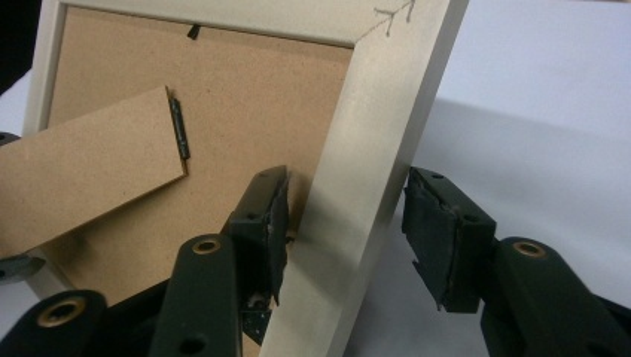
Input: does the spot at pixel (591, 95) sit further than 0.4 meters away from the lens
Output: no
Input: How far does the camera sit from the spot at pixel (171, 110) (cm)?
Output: about 15.1 centimeters
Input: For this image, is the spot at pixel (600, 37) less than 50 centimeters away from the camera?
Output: yes
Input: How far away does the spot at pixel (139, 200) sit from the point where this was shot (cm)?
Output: about 16.6 centimeters
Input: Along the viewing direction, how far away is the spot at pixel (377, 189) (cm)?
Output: about 8.8 centimeters
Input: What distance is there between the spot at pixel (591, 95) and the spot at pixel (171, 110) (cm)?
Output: about 21.8 centimeters
